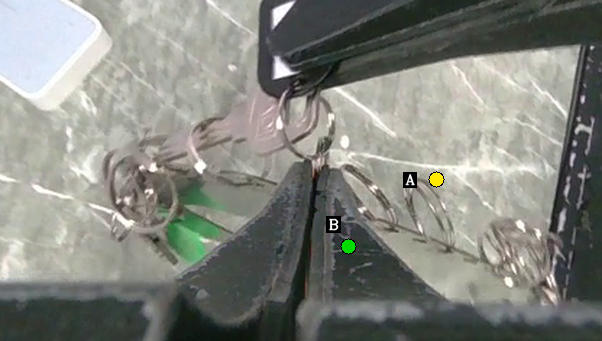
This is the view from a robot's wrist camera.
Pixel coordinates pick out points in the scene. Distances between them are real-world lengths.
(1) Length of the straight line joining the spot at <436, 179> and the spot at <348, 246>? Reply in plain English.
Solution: The Euclidean distance from the spot at <436, 179> to the spot at <348, 246> measures 300 millimeters.
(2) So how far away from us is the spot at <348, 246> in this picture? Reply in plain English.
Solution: Relative to the camera, the spot at <348, 246> sits at a depth of 96 millimeters.
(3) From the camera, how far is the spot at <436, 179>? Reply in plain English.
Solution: From where the picture was taken, the spot at <436, 179> is about 385 millimeters away.
